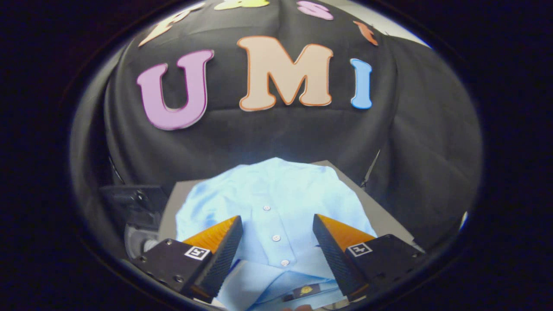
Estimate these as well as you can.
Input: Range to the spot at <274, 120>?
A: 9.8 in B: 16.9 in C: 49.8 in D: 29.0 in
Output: B
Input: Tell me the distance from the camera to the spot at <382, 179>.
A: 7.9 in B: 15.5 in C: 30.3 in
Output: C
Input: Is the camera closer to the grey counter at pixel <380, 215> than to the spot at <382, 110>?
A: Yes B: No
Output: A
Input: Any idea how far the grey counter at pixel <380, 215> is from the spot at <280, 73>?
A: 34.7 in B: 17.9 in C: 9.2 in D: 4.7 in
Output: B
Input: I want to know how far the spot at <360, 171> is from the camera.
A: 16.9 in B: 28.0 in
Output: B
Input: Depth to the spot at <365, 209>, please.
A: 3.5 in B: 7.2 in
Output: B
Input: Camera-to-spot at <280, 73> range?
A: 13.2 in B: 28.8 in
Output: A
